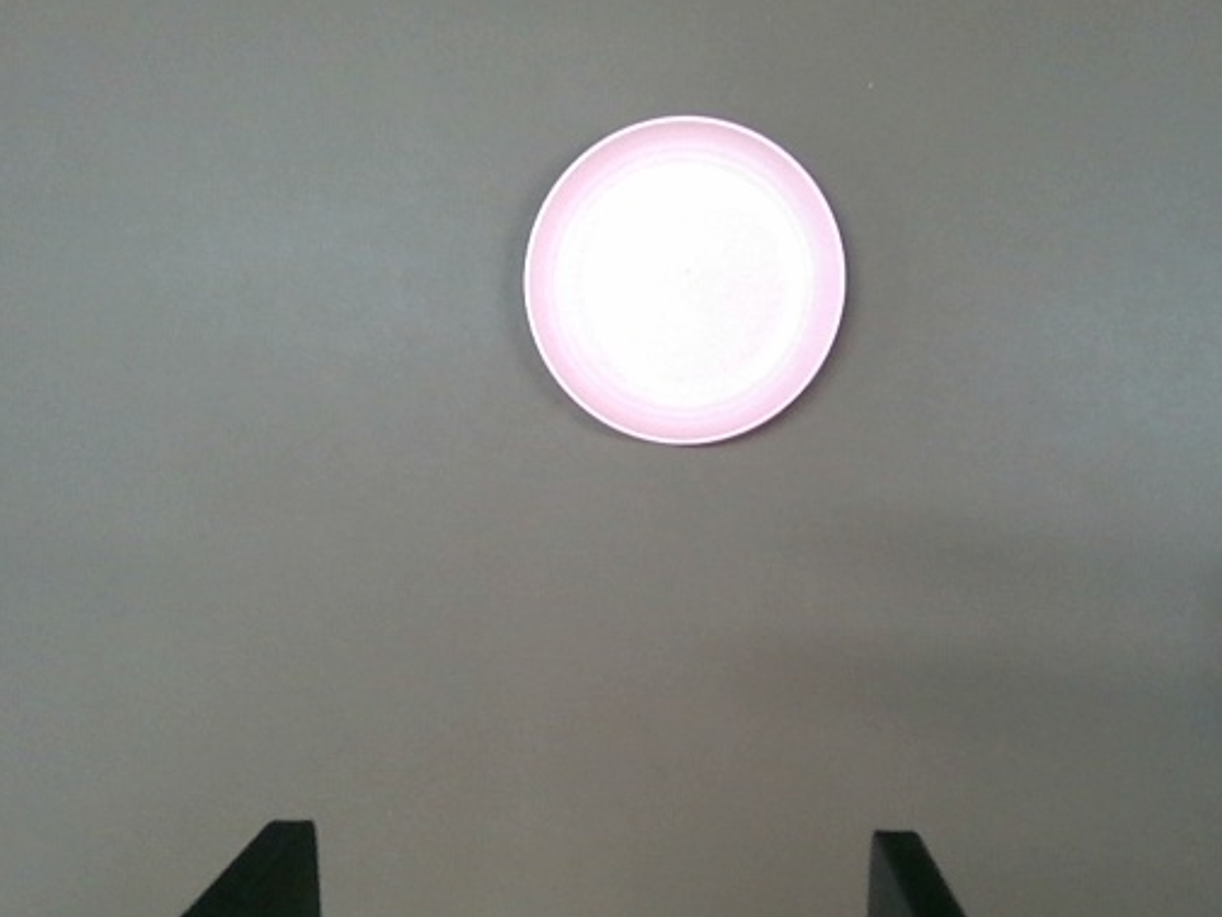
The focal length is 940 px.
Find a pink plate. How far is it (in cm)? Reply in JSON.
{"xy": [686, 281], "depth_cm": 59.4}
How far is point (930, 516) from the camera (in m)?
0.621
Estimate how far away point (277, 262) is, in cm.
61.1
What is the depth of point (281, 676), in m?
0.654
